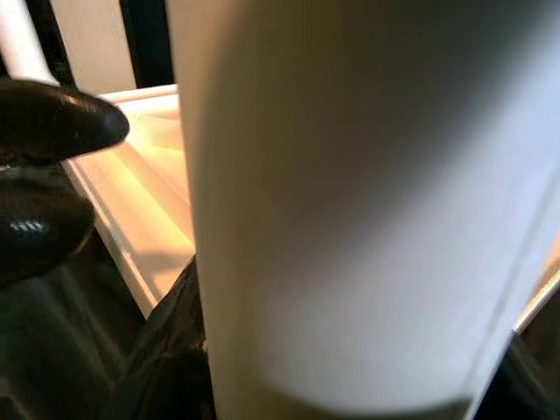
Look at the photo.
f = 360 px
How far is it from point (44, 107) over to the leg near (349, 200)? Straight line: 10.8 cm.
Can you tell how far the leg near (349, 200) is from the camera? Close to 4.6 cm.
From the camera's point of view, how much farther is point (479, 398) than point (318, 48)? Something like 2.1 cm.
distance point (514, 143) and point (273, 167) About 3.0 cm.
